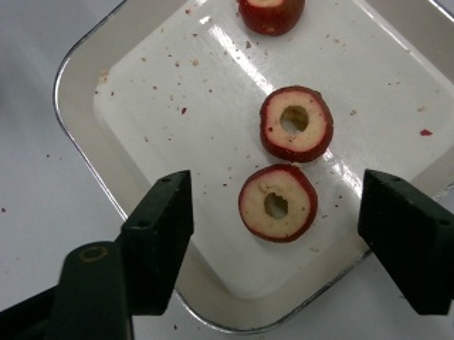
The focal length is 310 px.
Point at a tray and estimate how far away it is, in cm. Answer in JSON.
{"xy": [169, 75], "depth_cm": 15.0}
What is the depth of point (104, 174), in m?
0.135
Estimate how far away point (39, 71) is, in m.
0.166
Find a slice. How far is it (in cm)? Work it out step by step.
Position in the image: (277, 194)
Edge pixels: (239, 203), (317, 203)
Apparent size = 317 - 239 = 78 px
Actual size ~ 2.9 cm
Distance from the camera = focal length * actual size / apparent size = 310 * 2.9 / 78 = 11.5 cm
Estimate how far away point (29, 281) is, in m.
0.152
